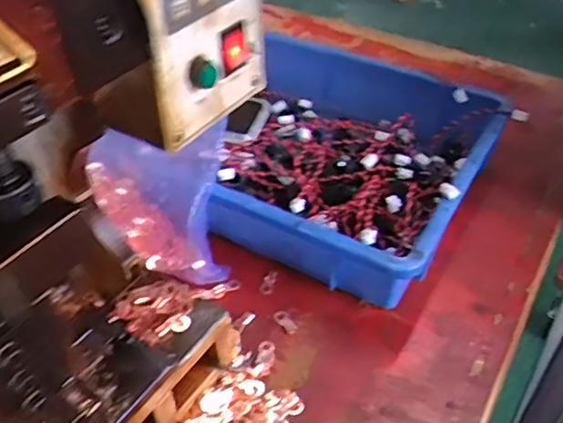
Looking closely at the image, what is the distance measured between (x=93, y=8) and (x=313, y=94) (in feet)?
1.650

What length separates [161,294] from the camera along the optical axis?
44.6 centimetres

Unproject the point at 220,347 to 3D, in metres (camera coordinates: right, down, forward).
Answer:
(-0.047, 0.103, 0.442)

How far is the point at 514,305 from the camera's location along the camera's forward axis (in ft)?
1.644

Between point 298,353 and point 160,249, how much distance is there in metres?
0.163

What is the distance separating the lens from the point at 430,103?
0.639 metres

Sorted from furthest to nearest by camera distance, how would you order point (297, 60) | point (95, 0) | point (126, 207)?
1. point (297, 60)
2. point (126, 207)
3. point (95, 0)

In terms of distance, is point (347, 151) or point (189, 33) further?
point (347, 151)

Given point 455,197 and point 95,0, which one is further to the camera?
point 455,197

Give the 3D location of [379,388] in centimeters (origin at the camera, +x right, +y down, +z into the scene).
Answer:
(7.5, 13.5, 44.5)

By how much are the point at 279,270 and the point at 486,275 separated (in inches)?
7.40

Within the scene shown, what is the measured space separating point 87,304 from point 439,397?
0.300 metres

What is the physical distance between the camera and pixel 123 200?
55.7 cm

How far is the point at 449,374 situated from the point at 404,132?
0.298 meters

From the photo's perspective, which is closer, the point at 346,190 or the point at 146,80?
the point at 146,80

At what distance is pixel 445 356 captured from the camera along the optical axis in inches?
18.31

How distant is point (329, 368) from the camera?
0.460m

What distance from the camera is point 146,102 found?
33.7 cm

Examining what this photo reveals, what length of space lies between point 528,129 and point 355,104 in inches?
8.02

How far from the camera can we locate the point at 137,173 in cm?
55.4

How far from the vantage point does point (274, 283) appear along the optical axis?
1.756 feet

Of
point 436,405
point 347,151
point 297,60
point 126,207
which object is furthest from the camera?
point 297,60

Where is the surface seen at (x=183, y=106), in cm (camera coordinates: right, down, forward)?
(-6.0, -6.5, 35.9)
